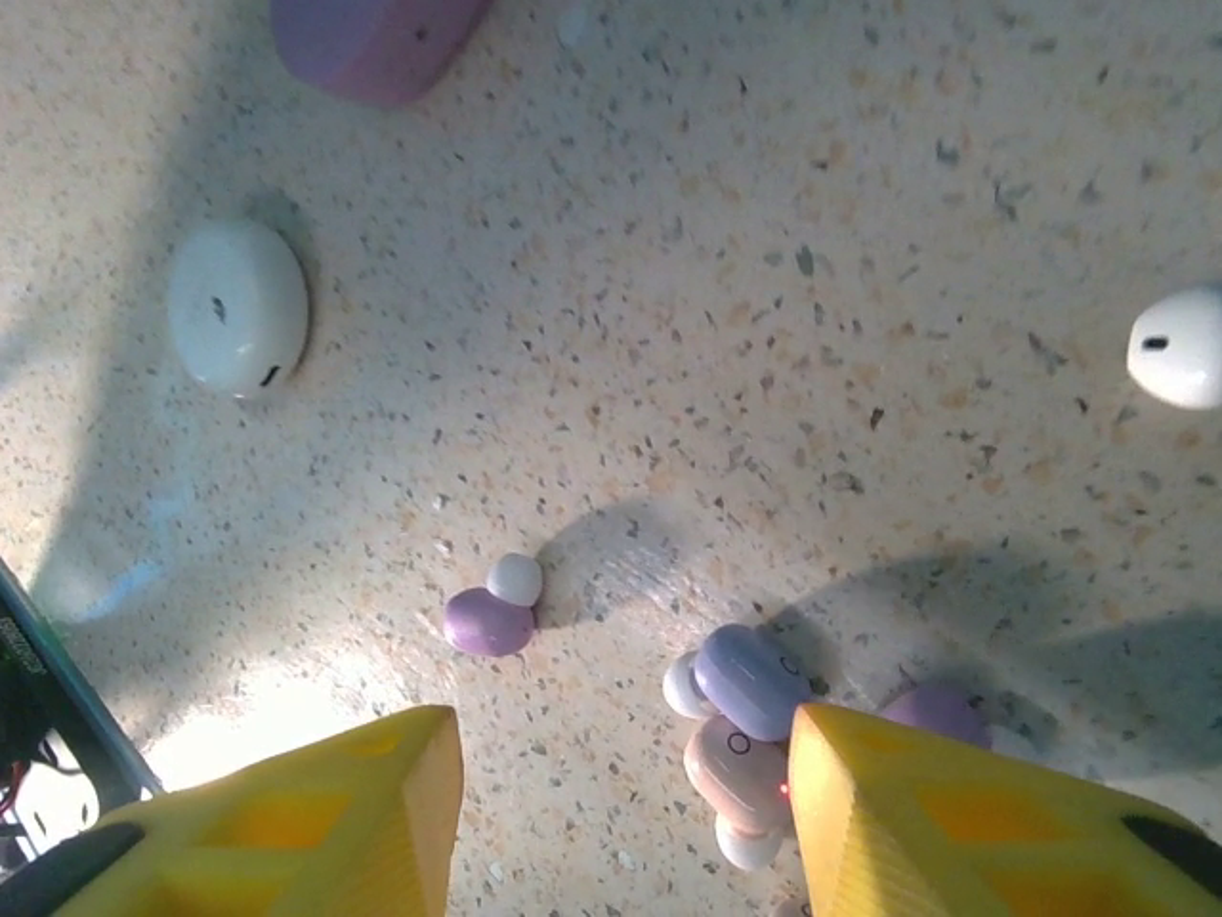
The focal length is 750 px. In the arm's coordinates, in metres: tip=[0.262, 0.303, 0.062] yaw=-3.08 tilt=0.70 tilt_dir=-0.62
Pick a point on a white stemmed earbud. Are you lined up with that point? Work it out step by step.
White stemmed earbud: at (1177, 333)
Where the gripper would land if lowered vertically: (753, 662)
Offset right in the image ~ 0.057 m
Offset up in the image ~ 0.051 m
Image right, in the arm's axes = (cos(yaw), sin(yaw)) = (cos(-3.08), sin(-3.08)) = (-0.998, -0.062)
Image up, in the arm's axes = (-sin(yaw), cos(yaw)) = (0.062, -0.998)
Move = offset right * image right + offset up * image up = 0.057 * (-0.998, -0.062) + 0.051 * (0.062, -0.998) = (-0.054, -0.054) m
New position = tip + move = (0.262, 0.303) + (-0.054, -0.054) = (0.208, 0.249) m
Length of the move = sqrt((-0.054)**2 + (-0.054)**2) = 0.076 m
Lined up (within 0.02 m)? 0.076 >= 0.02, so no
